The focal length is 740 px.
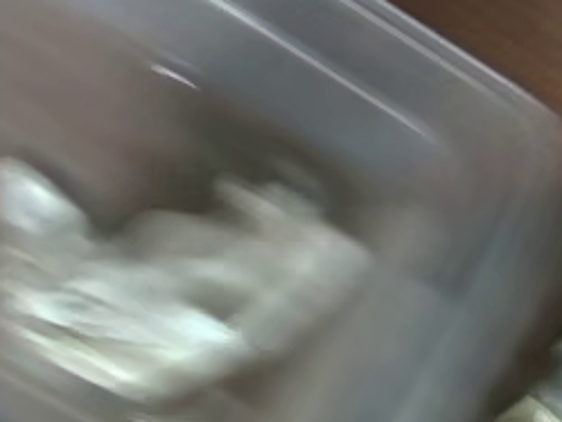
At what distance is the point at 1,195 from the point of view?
23.2 centimetres

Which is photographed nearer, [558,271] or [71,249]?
[71,249]

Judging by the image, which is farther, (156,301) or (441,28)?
(441,28)

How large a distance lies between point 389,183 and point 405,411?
7.8 centimetres

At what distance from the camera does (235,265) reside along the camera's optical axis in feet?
0.802

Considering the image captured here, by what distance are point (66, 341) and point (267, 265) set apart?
0.234 ft

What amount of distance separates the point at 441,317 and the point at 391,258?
0.026 metres

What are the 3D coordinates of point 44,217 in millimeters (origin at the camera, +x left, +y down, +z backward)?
(78, 2, -235)

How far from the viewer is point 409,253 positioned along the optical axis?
25.9cm

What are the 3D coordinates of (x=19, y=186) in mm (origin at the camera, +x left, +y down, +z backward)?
(86, -8, -234)

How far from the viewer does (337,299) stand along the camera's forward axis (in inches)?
9.96

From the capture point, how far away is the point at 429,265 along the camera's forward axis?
26.0cm

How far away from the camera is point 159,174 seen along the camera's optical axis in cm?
24.4

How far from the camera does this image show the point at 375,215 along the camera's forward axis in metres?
0.258

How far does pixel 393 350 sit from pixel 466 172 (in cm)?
6.6

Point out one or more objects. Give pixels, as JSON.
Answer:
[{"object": "clear tub", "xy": [420, 129]}]

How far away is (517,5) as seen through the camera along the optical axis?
0.276 metres
